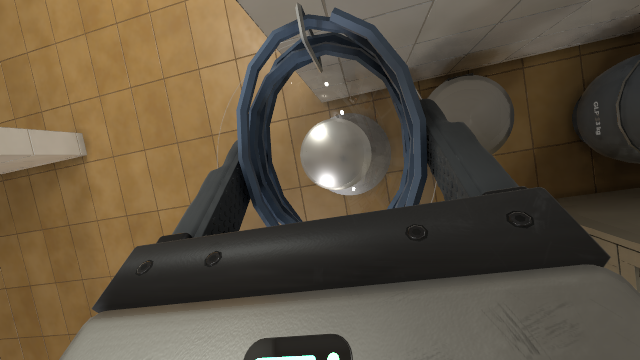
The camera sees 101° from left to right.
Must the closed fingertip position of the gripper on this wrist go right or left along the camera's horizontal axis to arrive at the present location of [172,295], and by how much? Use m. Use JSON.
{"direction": "left", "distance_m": 0.041}

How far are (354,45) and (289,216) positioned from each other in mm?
97

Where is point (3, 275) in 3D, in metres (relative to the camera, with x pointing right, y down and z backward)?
(-1.930, 0.582, -1.603)

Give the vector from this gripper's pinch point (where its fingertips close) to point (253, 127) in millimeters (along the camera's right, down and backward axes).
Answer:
(-41, -2, 12)

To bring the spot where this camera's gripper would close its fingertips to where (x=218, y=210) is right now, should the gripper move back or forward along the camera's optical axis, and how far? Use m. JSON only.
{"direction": "back", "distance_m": 0.042}

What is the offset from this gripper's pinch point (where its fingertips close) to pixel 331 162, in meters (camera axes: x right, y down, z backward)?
(0.022, -0.017, -0.493)

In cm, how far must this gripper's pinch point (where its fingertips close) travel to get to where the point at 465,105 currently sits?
72.1

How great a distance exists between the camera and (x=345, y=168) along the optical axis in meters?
0.64

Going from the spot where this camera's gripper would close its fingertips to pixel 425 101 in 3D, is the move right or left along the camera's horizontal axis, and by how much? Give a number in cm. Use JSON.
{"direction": "right", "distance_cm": 4.6}

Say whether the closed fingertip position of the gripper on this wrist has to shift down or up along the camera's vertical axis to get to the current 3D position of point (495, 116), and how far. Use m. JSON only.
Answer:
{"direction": "up", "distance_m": 0.148}

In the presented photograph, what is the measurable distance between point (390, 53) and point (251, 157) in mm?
83

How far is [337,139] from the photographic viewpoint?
0.64 m

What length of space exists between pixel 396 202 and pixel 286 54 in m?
0.10

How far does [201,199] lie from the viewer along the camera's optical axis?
11.3cm

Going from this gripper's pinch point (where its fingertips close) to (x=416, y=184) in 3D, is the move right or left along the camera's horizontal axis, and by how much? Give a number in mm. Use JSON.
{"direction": "right", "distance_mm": 36}

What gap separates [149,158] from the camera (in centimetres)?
135.4

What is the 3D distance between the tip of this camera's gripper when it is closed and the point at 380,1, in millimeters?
444

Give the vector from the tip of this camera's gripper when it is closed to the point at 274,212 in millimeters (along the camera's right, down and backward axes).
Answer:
(-30, 43, 11)

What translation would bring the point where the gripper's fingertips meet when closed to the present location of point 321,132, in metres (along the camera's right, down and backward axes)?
(-0.002, -0.090, -0.490)

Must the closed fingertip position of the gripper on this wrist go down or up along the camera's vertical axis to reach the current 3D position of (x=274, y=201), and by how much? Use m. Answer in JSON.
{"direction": "down", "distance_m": 0.037}
